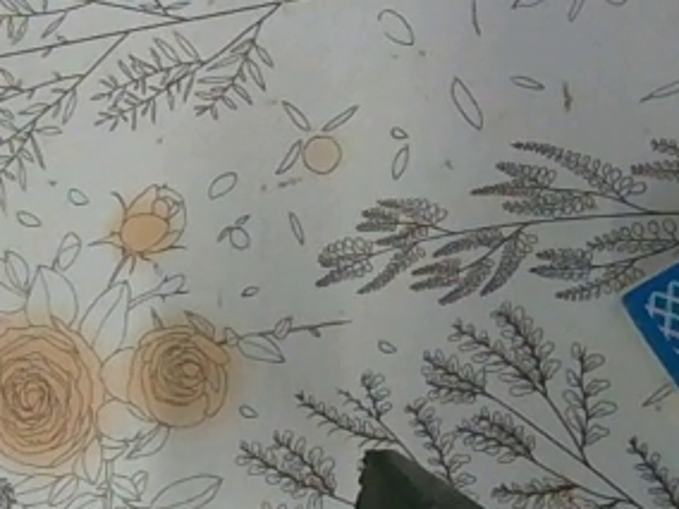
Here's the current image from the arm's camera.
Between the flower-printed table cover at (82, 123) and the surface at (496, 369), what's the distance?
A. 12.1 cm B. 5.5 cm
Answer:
A.
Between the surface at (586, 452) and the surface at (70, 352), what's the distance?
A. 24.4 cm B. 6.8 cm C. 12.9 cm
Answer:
C.
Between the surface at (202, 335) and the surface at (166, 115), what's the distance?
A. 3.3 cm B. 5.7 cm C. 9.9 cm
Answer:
B.
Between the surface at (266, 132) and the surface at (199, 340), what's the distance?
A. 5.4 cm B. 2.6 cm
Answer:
A.
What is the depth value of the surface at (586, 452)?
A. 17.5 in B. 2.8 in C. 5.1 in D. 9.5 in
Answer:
D.
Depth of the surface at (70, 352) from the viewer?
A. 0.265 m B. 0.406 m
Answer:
A.
